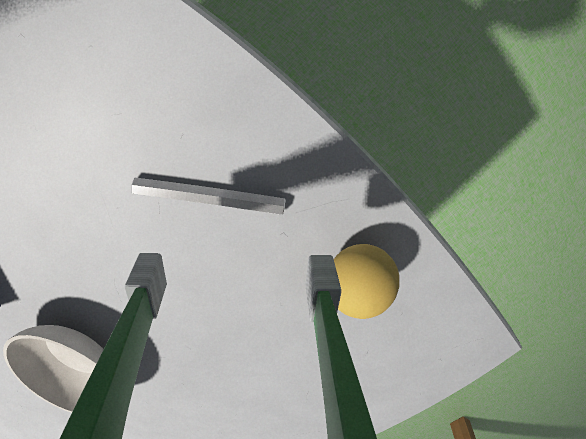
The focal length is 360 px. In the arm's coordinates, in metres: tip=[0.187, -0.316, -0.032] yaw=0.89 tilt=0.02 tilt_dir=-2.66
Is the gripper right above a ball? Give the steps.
Ball: pixel (366, 281)
Going straight down, the gripper lands at: (242, 210)
Offset right in the picture ≈ 0.061 m
Offset up in the picture ≈ -0.017 m
Picture right, in the arm's axes = (cos(yaw), sin(yaw)) = (cos(0.89), sin(0.89)) = (0.629, 0.777)
Picture up, in the arm's axes = (-sin(yaw), cos(yaw)) = (-0.777, 0.629)
Move = offset right * picture right + offset up * picture up = 0.061 * (0.629, 0.777) + (-0.017) * (-0.777, 0.629) = (0.052, 0.037) m
Target = tip + move = (0.187, -0.316) + (0.052, 0.037) = (0.239, -0.279) m
Length of the move = sqrt(0.052^2 + 0.037^2) = 0.064 m
Lined up (within 0.02 m)? 0.064 >= 0.02, so no
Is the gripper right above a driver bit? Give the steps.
Driver bit: pixel (208, 195)
Going straight down, the gripper lands at: (242, 210)
Offset right in the picture ≈ -0.016 m
Offset up in the picture ≈ 0.013 m
Picture right, in the arm's axes = (cos(yaw), sin(yaw)) = (cos(0.89), sin(0.89)) = (0.629, 0.777)
Picture up, in the arm's axes = (-sin(yaw), cos(yaw)) = (-0.777, 0.629)
Move = offset right * picture right + offset up * picture up = -0.016 * (0.629, 0.777) + 0.013 * (-0.777, 0.629) = (-0.020, -0.004) m
Target = tip + move = (0.187, -0.316) + (-0.020, -0.004) = (0.167, -0.320) m
Length of the move = sqrt((-0.020)^2 + (-0.004)^2) = 0.02040 m
Lined up (within 0.02 m)? 0.02040 >= 0.02, so no
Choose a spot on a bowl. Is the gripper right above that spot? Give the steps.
Bowl: pixel (52, 362)
Going straight down, the gripper lands at: (242, 210)
Offset right in the picture ≈ -0.167 m
Offset up in the picture ≈ -0.143 m
Picture right, in the arm's axes = (cos(yaw), sin(yaw)) = (cos(0.89), sin(0.89)) = (0.629, 0.777)
Picture up, in the arm's axes = (-sin(yaw), cos(yaw)) = (-0.777, 0.629)
Move = offset right * picture right + offset up * picture up = -0.167 * (0.629, 0.777) + (-0.143) * (-0.777, 0.629) = (0.006, -0.220) m
Target = tip + move = (0.187, -0.316) + (0.006, -0.220) = (0.193, -0.536) m
Length of the move = sqrt(0.006^2 + (-0.220)^2) = 0.220 m
Lined up (within 0.02 m)? 0.220 >= 0.02, so no
